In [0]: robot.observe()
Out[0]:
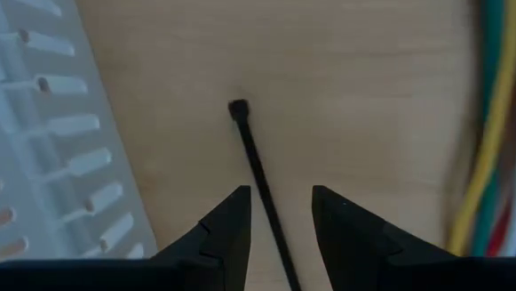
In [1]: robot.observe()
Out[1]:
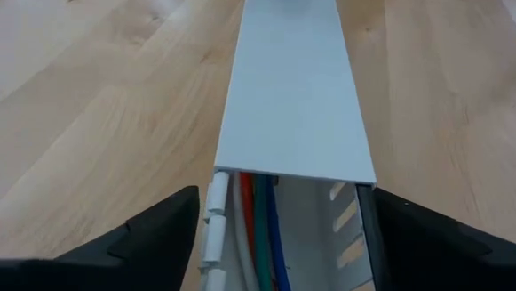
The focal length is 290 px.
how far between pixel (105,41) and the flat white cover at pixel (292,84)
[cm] about 15.2 cm
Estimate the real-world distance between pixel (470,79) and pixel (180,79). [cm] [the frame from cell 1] about 20.9 cm
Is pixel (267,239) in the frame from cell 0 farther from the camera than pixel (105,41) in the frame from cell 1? no
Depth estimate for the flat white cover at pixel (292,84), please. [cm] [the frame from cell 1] about 11.2 cm
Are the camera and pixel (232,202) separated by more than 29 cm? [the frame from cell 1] no
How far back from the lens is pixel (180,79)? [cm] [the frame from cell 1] about 18.0 cm
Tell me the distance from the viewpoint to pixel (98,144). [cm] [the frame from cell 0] about 11.3 cm
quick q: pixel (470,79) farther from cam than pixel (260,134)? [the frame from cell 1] yes
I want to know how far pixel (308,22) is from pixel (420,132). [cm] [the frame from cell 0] about 6.5 cm
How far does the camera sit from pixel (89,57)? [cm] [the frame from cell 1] about 18.4 cm
